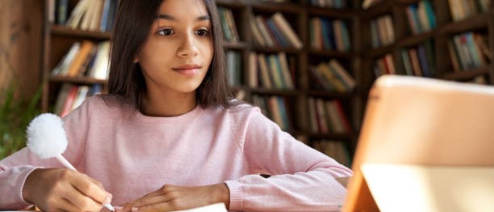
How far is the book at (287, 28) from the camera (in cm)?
418.0
